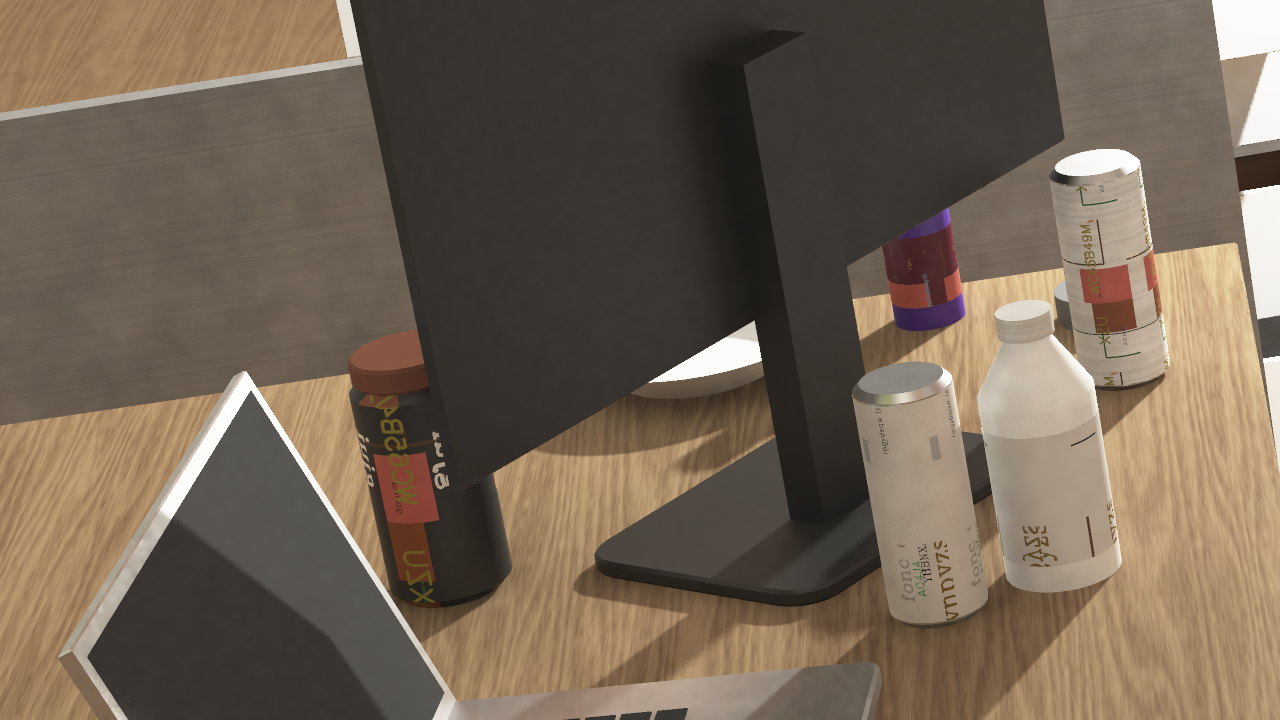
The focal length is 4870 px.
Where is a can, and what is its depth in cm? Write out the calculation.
Position in the image: (1110, 268)
Endpoints: (1091, 150), (1127, 389)
Apparent size = √((1127 - 1091)² + (389 - 150)²) = 242 px
Physical size ≈ 14.1 cm
Distance = focal length × physical size / apparent size = 4870 × 14.1 / 242 = 283.7 cm
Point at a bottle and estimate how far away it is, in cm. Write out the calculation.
Position in the image: (1046, 458)
Endpoints: (1021, 301), (1067, 590)
Apparent size = √((1067 - 1021)² + (590 - 301)²) = 293 px
Physical size ≈ 15.6 cm
Distance = focal length × physical size / apparent size = 4870 × 15.6 / 293 = 259.3 cm
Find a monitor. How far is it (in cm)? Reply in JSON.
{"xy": [686, 229], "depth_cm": 263.6}
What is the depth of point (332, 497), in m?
2.911
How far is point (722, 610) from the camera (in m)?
2.646
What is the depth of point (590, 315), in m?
2.584
